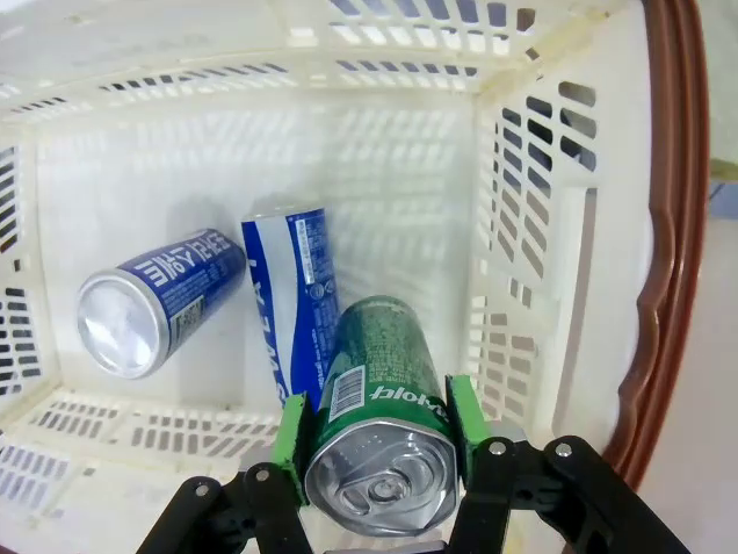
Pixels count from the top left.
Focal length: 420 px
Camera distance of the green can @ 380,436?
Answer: 11.3 centimetres.
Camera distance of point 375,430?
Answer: 11.3 centimetres.
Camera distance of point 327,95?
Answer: 25.9 centimetres.
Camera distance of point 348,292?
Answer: 28.7 centimetres.
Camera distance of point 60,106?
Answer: 21.5 centimetres.
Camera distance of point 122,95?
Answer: 22.6 centimetres.
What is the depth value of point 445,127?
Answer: 26.9 centimetres.
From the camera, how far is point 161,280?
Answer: 17.0 centimetres.
